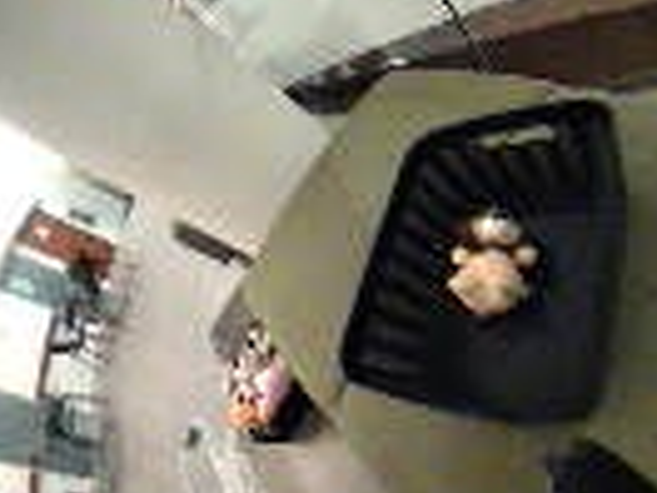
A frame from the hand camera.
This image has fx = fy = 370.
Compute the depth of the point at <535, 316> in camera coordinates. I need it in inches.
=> Approx. 16.9 in
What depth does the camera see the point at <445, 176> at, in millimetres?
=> Approx. 586 mm
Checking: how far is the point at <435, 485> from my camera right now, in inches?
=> Approx. 17.2 in
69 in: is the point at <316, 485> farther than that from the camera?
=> No
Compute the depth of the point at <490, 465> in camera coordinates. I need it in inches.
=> Approx. 15.2 in
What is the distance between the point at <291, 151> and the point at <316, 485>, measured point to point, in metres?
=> Approx. 1.171 m
